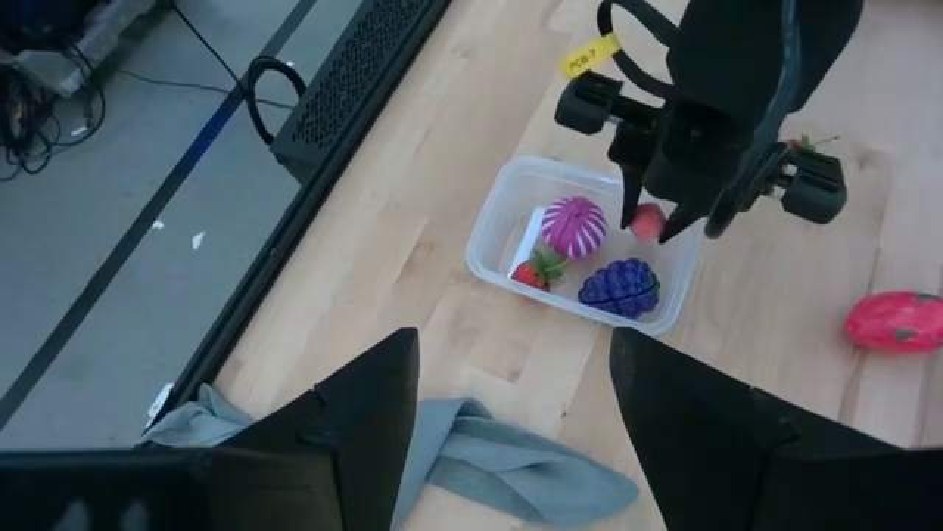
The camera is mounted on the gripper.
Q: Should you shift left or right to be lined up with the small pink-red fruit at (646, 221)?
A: Right
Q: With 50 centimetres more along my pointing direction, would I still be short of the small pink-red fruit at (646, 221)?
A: No
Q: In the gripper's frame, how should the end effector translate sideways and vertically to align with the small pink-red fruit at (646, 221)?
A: Right: 11.9 centimetres, down: 3.5 centimetres
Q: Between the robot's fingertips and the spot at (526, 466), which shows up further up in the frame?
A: The robot's fingertips
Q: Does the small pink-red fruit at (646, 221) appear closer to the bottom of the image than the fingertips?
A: No
